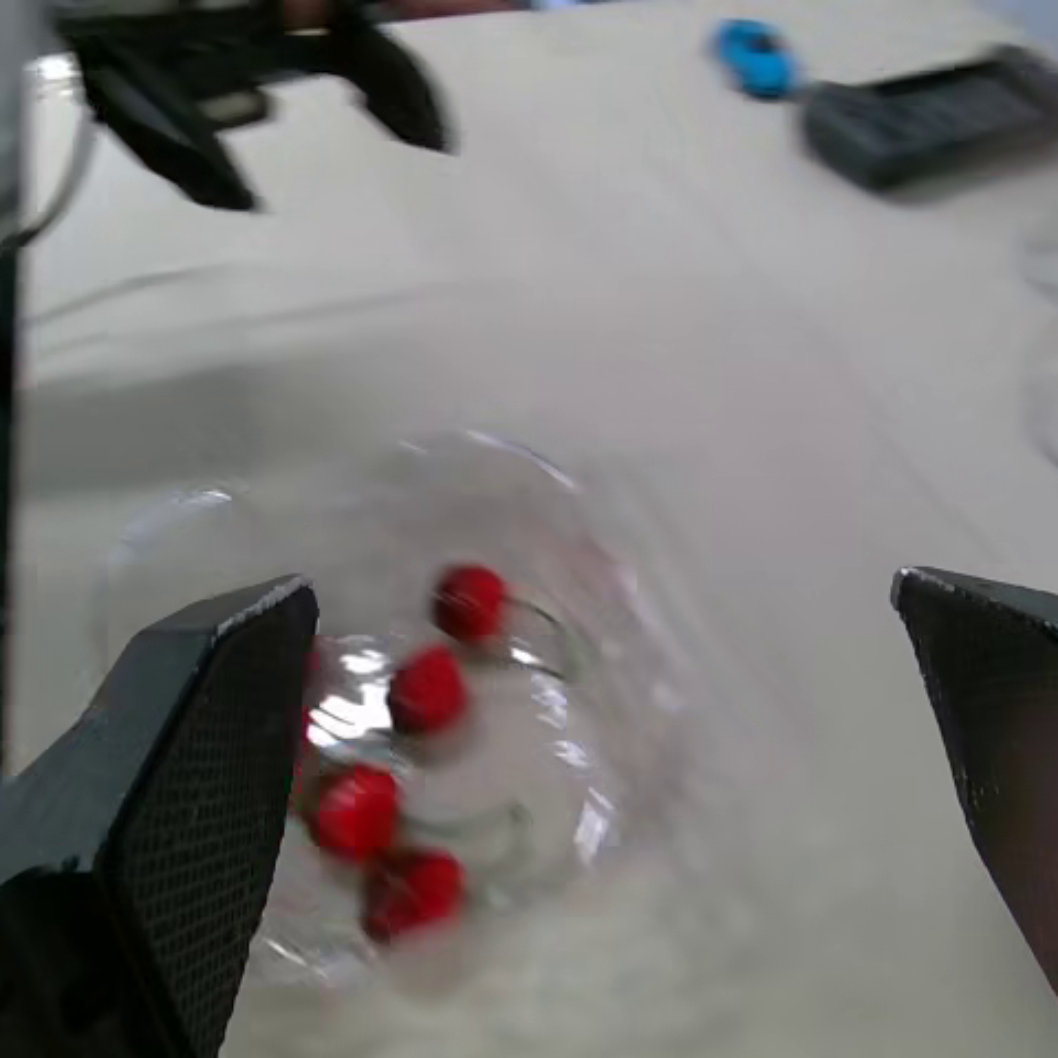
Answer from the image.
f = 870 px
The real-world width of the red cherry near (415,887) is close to 0.032 meters.
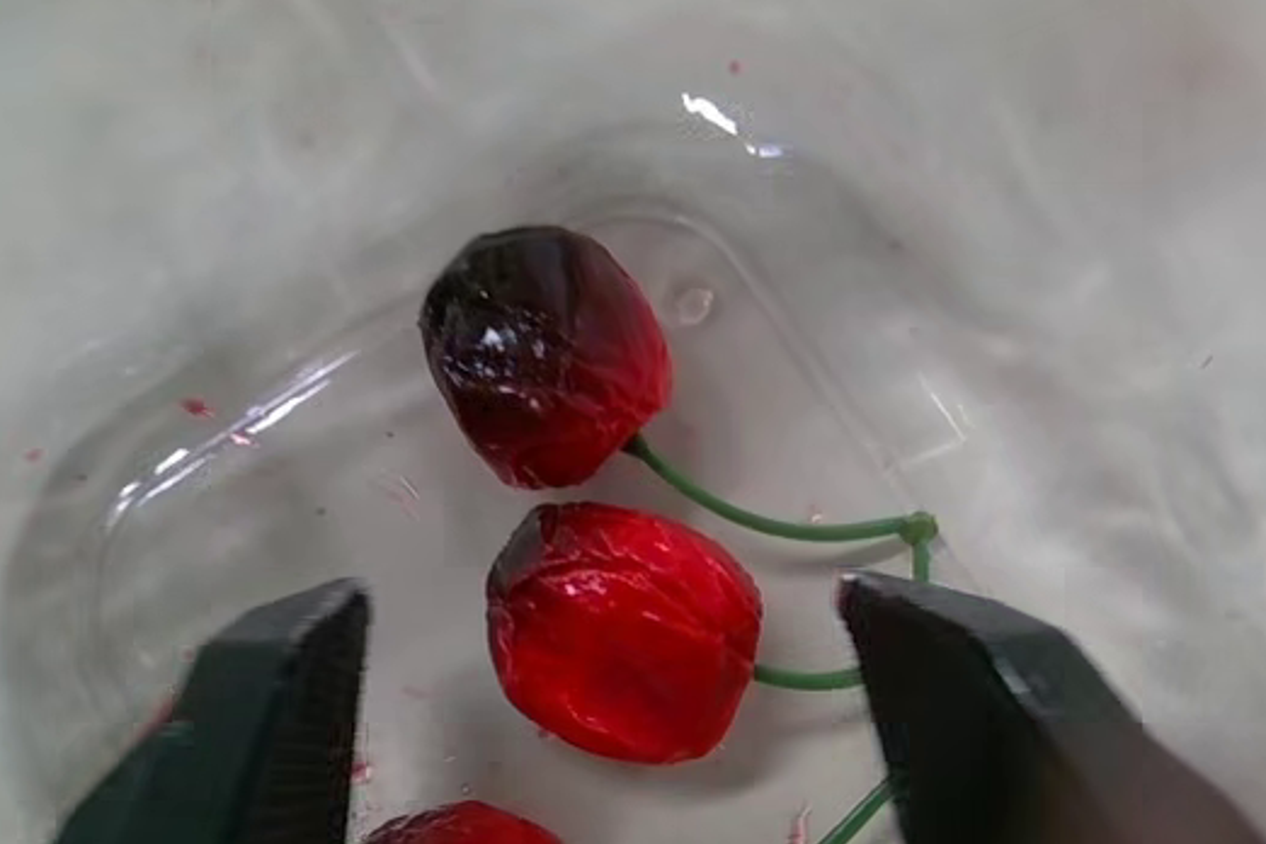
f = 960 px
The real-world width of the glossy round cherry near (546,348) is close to 0.027 meters.
